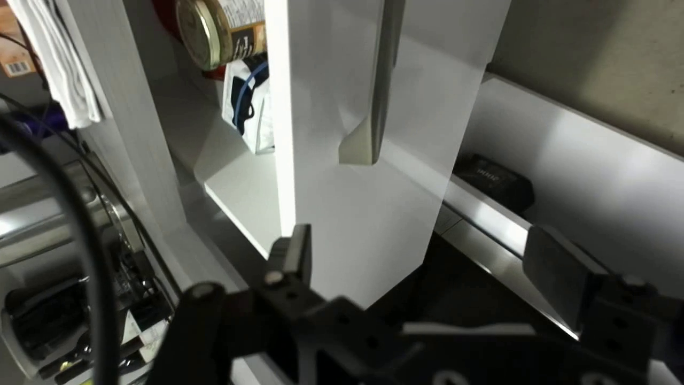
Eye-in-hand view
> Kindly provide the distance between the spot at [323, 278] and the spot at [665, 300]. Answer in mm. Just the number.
256
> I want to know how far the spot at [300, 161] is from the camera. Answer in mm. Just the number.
227
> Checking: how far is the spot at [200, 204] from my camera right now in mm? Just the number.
541
